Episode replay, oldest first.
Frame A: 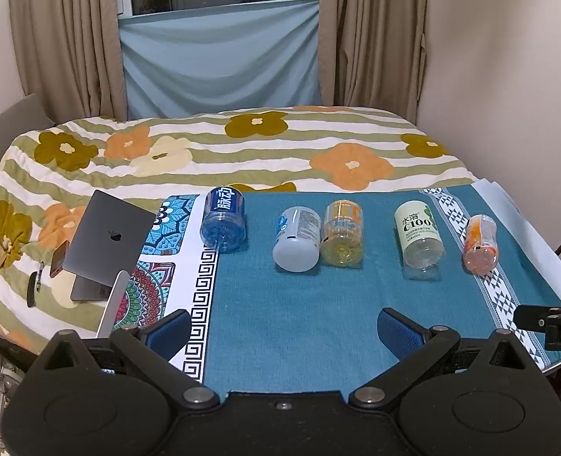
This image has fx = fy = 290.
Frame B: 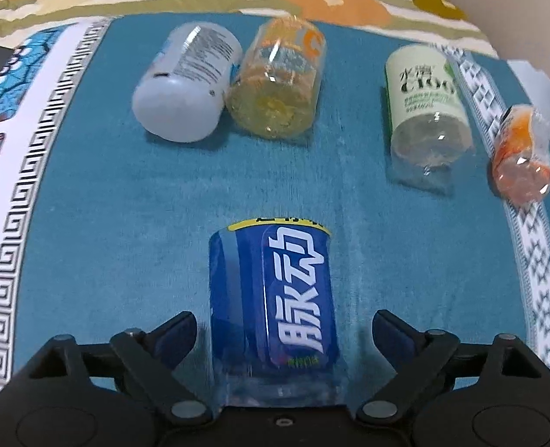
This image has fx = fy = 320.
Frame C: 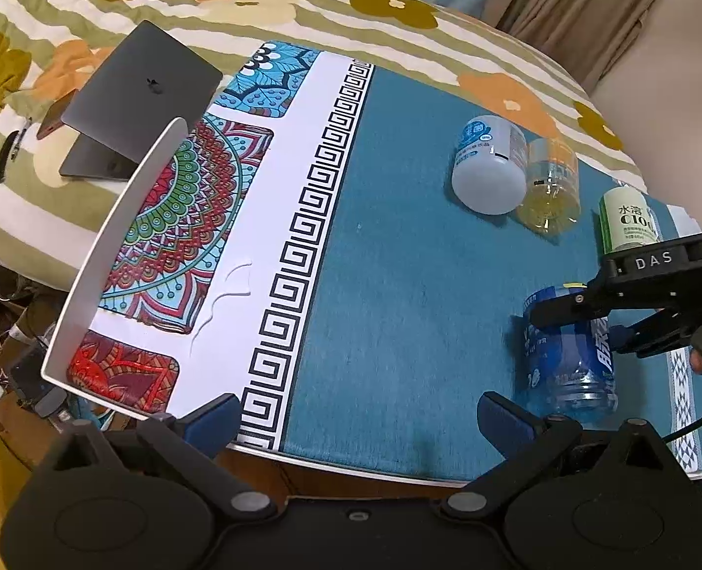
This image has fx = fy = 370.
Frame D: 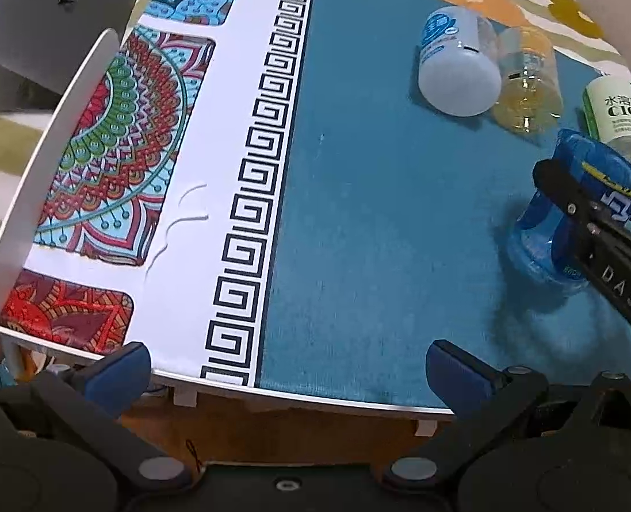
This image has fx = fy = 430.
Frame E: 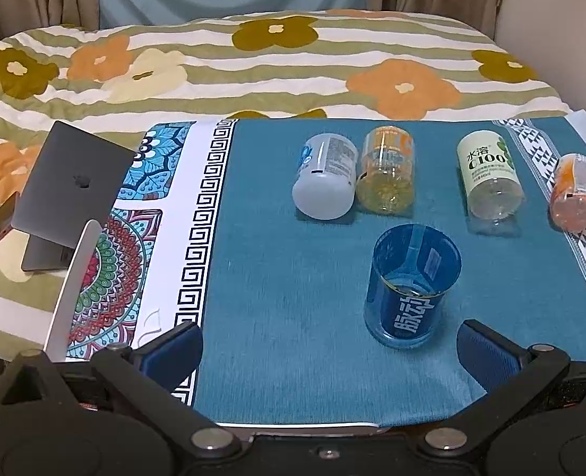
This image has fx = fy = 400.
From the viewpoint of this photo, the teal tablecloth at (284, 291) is 0.35 m away.
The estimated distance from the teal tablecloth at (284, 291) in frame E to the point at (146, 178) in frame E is 0.24 m.
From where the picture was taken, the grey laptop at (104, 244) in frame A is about 0.61 m away.
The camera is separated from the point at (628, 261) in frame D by 0.15 m.
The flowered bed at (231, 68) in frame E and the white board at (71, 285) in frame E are 0.83 m apart.
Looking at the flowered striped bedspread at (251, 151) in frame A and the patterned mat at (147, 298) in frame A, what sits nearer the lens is the patterned mat.
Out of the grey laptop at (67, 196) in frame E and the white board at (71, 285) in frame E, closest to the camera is the white board.
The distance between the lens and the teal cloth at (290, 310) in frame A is 0.35 m.
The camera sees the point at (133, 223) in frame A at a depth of 0.72 m.
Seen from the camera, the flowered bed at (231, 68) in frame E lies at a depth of 0.99 m.
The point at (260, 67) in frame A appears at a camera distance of 1.44 m.
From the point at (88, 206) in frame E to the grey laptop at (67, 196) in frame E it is 0.04 m.
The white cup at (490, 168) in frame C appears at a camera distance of 0.25 m.
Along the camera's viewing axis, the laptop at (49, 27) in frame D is 0.41 m out.
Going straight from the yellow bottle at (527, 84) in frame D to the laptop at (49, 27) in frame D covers 0.54 m.
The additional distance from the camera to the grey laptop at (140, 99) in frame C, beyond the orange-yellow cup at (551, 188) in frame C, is 0.17 m.
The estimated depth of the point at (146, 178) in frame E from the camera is 0.46 m.
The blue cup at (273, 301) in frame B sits 0.12 m from the camera.
